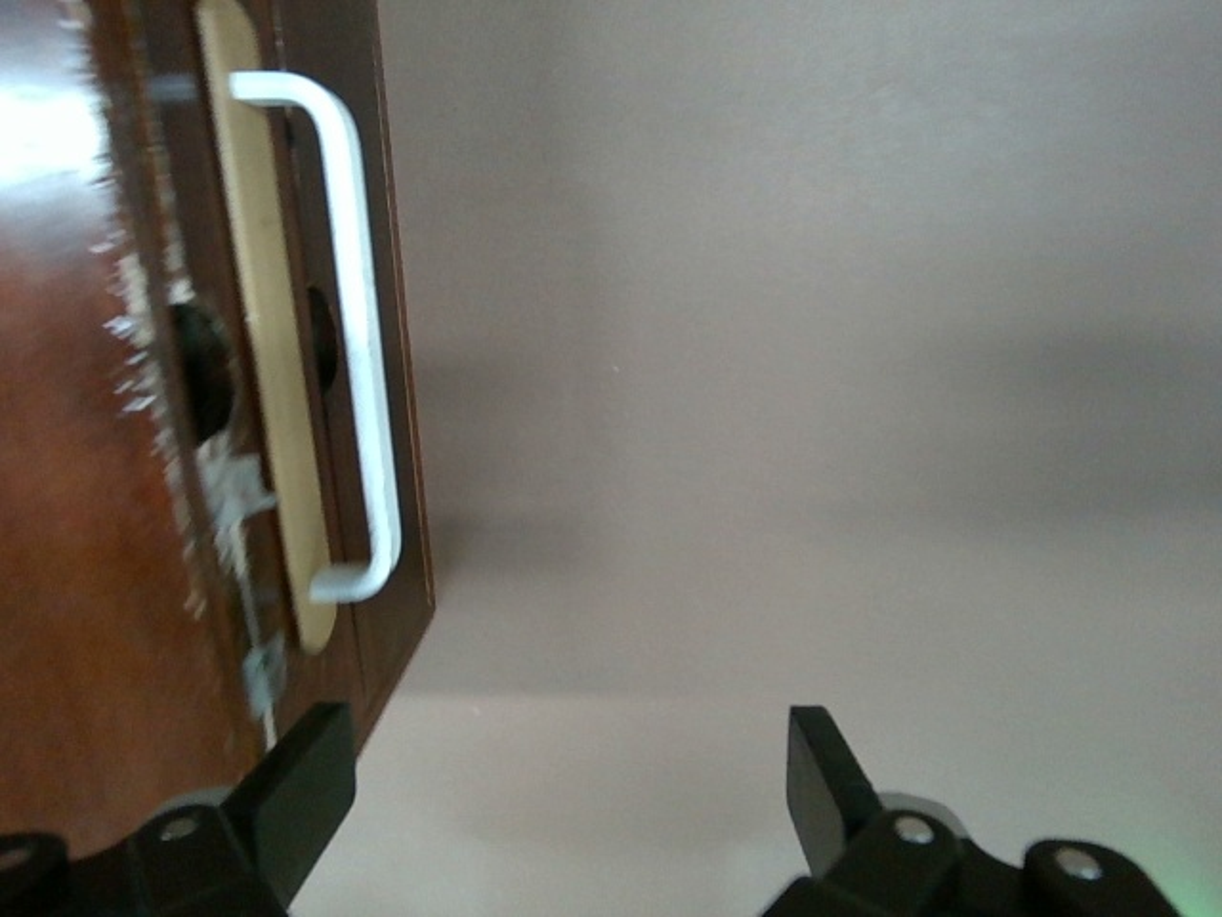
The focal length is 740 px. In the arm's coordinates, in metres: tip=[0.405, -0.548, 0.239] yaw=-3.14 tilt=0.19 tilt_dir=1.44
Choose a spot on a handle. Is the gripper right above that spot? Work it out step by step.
Handle: at (256, 86)
Going straight down, the gripper lands at: (609, 458)
Error right in the picture ≈ -0.094 m
Error up in the picture ≈ 0.154 m
Picture right, in the arm's axes = (cos(yaw), sin(yaw)) = (cos(-3.14), sin(-3.14)) = (-1.000, -0.002)
Picture up, in the arm's axes = (-sin(yaw), cos(yaw)) = (0.002, -1.000)
Move = error right × picture right + error up × picture up = -0.094 × (-1.000, -0.002) + 0.154 × (0.002, -1.000) = (0.094, -0.154) m
Goal = tip + move = (0.405, -0.548) + (0.094, -0.154) = (0.499, -0.702) m
Distance to move = √(0.094² + (-0.154)²) = 0.180 m
Lined up (within 0.02 m)? 0.180 ≥ 0.02, so no
